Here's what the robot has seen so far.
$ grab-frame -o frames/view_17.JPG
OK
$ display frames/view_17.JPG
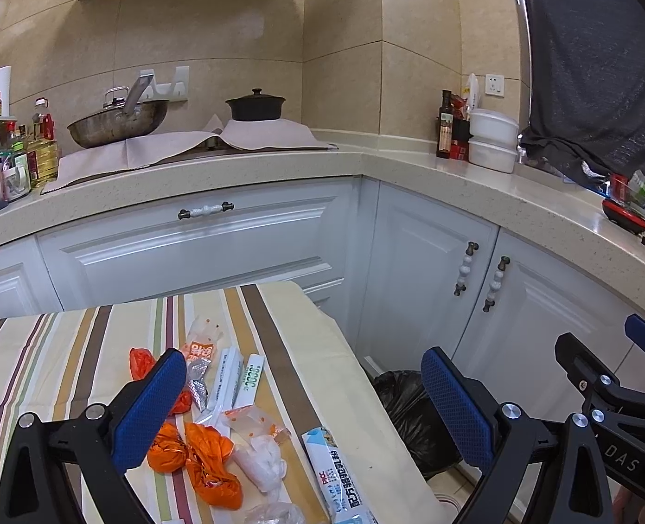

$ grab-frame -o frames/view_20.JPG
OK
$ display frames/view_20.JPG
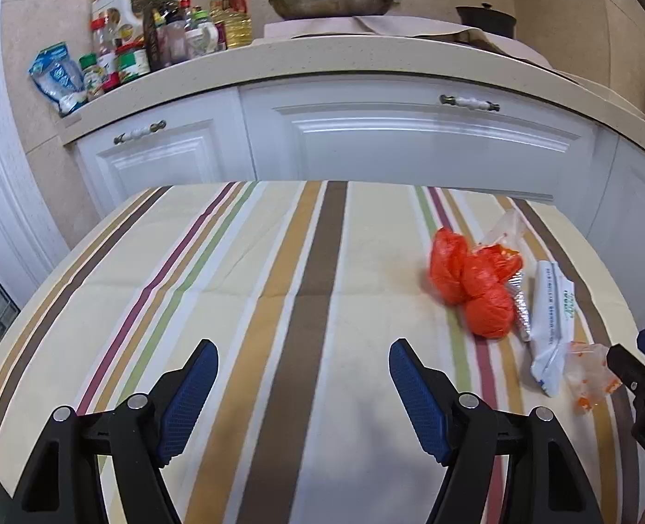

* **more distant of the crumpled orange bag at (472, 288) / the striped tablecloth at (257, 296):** striped tablecloth
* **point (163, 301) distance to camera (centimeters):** 24.9
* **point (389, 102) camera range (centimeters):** 42.2
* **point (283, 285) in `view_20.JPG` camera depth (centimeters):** 25.9
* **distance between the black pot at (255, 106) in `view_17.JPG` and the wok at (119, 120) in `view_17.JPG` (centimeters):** 40.3
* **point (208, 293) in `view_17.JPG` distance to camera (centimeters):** 49.8
